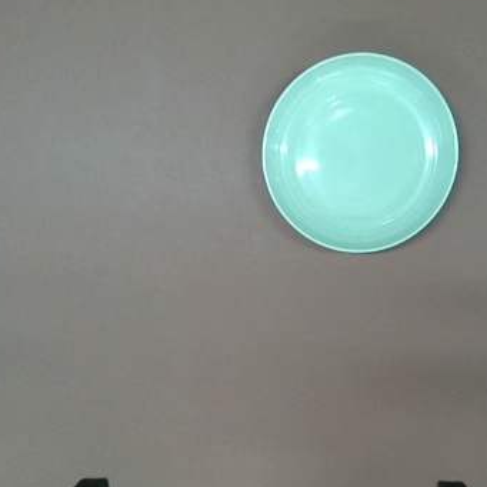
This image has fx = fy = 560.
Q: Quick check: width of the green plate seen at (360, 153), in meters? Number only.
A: 0.20
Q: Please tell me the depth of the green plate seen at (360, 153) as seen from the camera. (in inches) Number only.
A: 23
